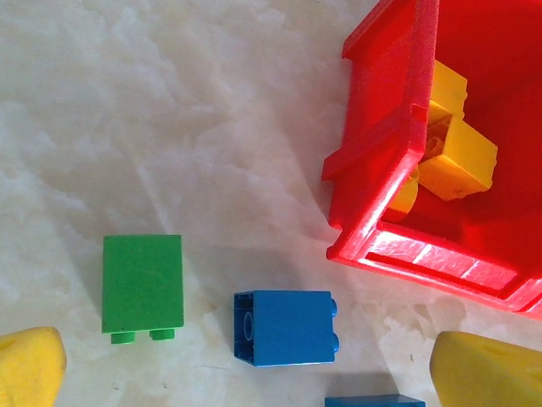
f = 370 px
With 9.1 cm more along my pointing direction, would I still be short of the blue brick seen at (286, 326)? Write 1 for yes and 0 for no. 0
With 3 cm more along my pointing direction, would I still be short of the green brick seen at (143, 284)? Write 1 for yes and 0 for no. 1
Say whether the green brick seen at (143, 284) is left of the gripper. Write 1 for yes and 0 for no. 1
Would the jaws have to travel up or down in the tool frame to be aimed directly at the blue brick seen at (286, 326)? Down
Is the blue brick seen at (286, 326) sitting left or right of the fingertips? Right!
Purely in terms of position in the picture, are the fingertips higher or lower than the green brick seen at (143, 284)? Lower
